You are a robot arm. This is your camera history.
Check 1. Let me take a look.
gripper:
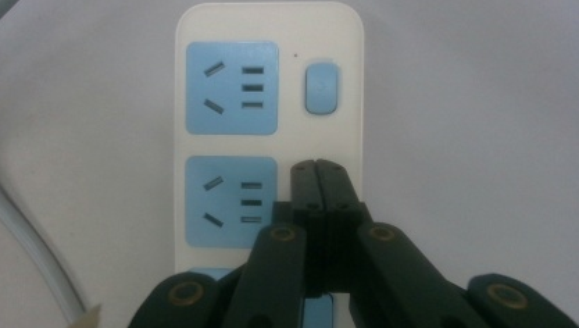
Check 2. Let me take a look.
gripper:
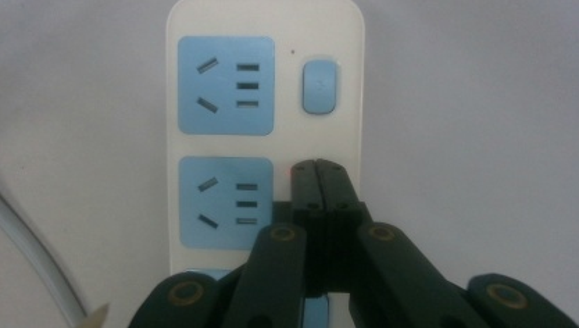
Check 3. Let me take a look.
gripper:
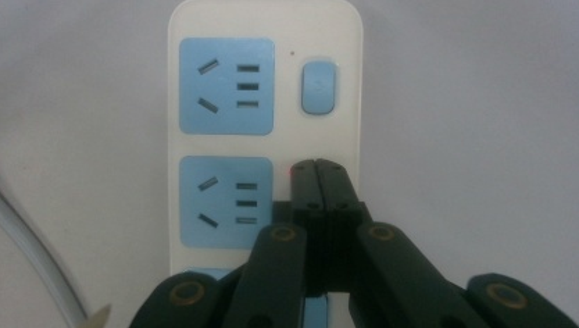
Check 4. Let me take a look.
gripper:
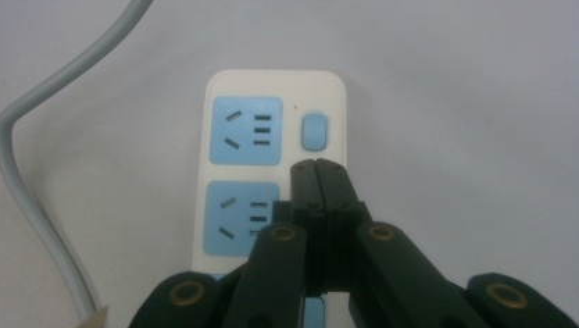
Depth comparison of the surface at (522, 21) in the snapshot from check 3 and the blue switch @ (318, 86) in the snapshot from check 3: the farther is the surface at (522, 21) in the snapshot from check 3.
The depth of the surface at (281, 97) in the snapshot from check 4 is fifteen centimetres.
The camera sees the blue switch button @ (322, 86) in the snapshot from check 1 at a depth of eleven centimetres.
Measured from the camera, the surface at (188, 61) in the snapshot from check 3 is eleven centimetres away.
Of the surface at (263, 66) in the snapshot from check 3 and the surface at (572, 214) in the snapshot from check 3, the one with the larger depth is the surface at (572, 214) in the snapshot from check 3.
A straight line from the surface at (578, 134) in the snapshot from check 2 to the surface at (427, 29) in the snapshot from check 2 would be eight centimetres long.
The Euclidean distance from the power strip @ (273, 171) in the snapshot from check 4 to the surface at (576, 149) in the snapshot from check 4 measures seventeen centimetres.
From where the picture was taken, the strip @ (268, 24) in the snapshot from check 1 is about eleven centimetres away.
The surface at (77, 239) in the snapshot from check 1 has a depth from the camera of fourteen centimetres.
